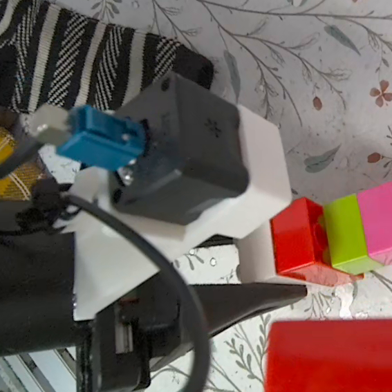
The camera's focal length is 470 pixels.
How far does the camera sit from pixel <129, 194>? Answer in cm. 18.3 cm.
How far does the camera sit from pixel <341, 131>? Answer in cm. 27.3 cm.
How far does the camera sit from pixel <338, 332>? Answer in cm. 7.2 cm.
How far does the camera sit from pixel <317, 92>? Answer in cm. 28.4 cm.
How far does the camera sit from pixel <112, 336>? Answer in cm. 21.1 cm.
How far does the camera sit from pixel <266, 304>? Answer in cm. 22.2 cm.
